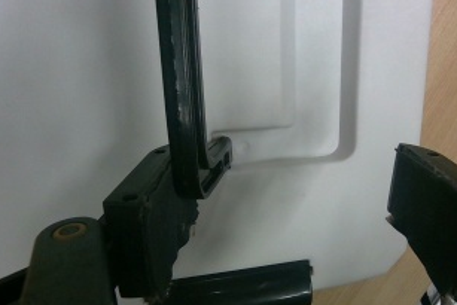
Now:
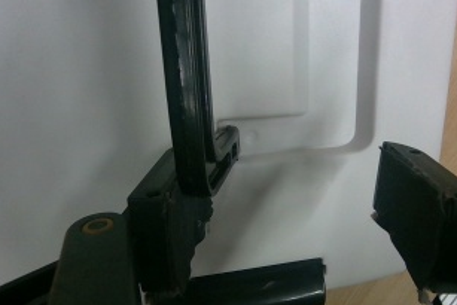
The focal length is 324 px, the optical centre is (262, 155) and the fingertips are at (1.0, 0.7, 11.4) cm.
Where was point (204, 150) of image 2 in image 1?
[198, 158]
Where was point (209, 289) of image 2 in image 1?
[199, 289]
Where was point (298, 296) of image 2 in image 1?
[286, 294]
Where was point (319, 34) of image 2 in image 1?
[304, 44]
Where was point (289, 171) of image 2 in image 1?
[278, 179]
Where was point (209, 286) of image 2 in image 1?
[199, 286]
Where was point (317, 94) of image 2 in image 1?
[303, 107]
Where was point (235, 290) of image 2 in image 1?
[227, 289]
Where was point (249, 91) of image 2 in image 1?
[240, 105]
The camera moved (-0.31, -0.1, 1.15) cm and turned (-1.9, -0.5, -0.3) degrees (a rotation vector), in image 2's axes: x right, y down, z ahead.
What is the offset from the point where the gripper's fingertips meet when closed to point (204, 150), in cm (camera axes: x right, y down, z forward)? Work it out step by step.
In image 1: (198, 158)
Lens distortion: small
Corrected for the turn = (198, 158) rotated by (1.9, 0.5, 0.3) degrees = (201, 147)
Disparity in x = 201 - 204 = -3 px, too small to triangulate
Estimated depth ≈ 7.5 cm
Right of the camera = (x - centre x) · depth / focal length = (204 - 262) · 7.5 / 324 = -1.3 cm
Down from the camera = (y - centre y) · depth / focal length = (150 - 155) · 7.5 / 324 = -0.1 cm
From the fingertips = (right, down, depth) - fingertips = (-1.3, -0.1, 7.5) - (1.0, 0.7, 11.4) = (-2.3, -0.8, -3.9) cm
Between the fingers? no
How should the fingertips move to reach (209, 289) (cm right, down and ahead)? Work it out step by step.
In image 1: (199, 289)
Lens distortion: small
Corrected for the turn = (199, 289) rotated by (1.9, 0.5, 0.3) degrees = (202, 276)
Disparity in y = 276 - 289 = -13 px
Pixels from centre = 276 - 155 = 121 px
Depth = (focal length · move down - pixels from centre · move ahead) / disparity = (324 · (-0.1) - 121 · 1.15) / (-13) = (-32.4 - 139.15) / (-13) = -171.55 / (-13) = 13.2 cm
Right of the camera = (x - centre x) · depth / focal length = (209 - 262) · 13.2 / 324 = -2.2 cm
Down from the camera = (y - centre y) · depth / focal length = (289 - 155) · 13.2 / 324 = 5.5 cm
From the fingertips = (right, down, depth) - fingertips = (-2.2, 5.5, 13.2) - (1.0, 0.7, 11.4) = (-3.2, 4.8, 1.8) cm
Between the fingers? no
